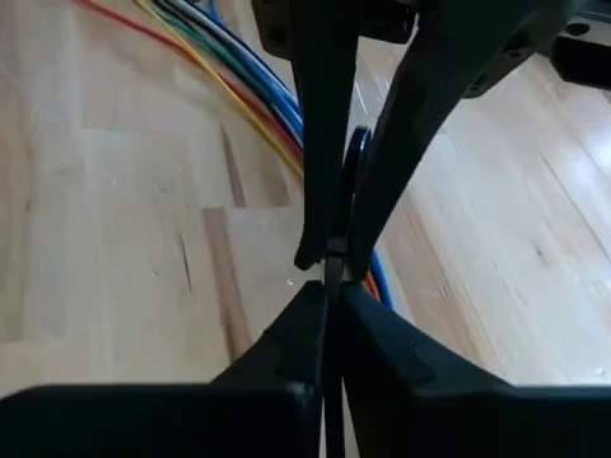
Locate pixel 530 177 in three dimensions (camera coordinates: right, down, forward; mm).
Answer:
(156, -36, 290)

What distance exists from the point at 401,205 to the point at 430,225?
0.019 meters

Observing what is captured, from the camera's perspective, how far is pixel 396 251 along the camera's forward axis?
205 millimetres

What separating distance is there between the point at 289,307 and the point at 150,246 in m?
0.091

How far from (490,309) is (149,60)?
21.3cm

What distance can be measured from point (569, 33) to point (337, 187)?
78 millimetres

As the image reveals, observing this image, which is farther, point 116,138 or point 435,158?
point 435,158

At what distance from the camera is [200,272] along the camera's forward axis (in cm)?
15.9

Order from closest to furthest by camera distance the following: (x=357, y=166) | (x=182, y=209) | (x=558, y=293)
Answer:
1. (x=357, y=166)
2. (x=182, y=209)
3. (x=558, y=293)

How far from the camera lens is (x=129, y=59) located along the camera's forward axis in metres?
0.202

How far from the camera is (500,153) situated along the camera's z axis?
29.1 cm

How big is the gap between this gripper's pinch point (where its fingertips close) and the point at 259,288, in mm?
62

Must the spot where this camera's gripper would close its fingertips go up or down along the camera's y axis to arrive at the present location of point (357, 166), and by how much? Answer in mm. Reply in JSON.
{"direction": "up", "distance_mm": 36}

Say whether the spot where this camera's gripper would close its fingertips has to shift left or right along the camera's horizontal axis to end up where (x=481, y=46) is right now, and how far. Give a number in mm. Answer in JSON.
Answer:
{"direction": "right", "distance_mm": 32}

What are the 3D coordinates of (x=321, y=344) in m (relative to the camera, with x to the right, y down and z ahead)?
(0.003, 0.019, 0.069)

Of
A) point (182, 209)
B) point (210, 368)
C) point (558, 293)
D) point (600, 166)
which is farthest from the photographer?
point (600, 166)

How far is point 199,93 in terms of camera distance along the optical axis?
8.18 inches

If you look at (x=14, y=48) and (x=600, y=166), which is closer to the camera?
(x=14, y=48)

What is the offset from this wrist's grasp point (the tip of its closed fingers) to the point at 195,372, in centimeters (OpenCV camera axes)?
(-4.5, 3.0, 3.1)

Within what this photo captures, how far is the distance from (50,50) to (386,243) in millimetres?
181

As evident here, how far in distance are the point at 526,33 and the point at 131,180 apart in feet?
0.473

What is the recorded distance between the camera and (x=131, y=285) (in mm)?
146

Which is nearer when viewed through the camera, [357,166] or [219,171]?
[357,166]

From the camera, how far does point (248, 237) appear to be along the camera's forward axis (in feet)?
0.577

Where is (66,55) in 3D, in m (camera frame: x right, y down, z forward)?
(-0.111, -0.081, 0.188)

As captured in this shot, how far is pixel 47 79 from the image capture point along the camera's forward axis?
177 millimetres

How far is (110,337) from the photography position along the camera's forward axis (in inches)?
5.31
